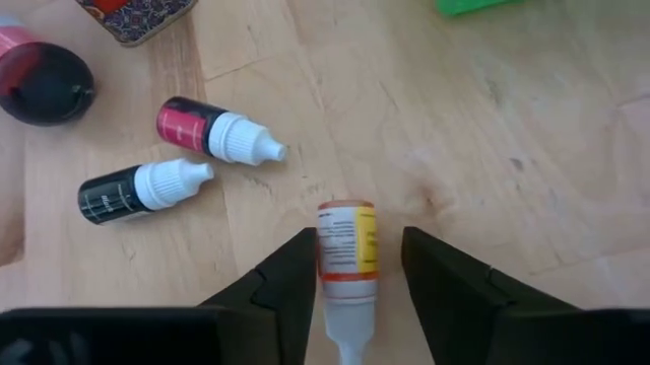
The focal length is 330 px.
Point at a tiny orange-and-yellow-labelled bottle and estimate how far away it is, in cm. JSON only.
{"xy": [346, 246], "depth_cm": 9.6}
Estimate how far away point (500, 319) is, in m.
0.055
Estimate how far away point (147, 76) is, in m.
0.146
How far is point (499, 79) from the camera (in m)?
0.115
